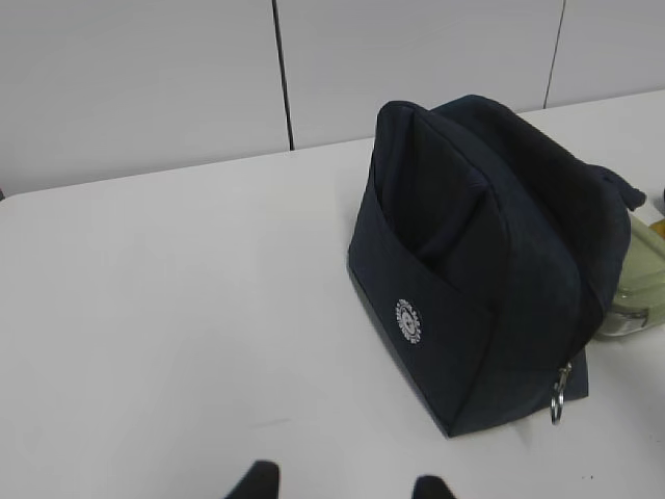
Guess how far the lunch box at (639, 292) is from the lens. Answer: 15.3 in.
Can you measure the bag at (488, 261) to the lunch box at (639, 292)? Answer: 6.7 in.
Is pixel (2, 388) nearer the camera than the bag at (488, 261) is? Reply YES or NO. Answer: NO.
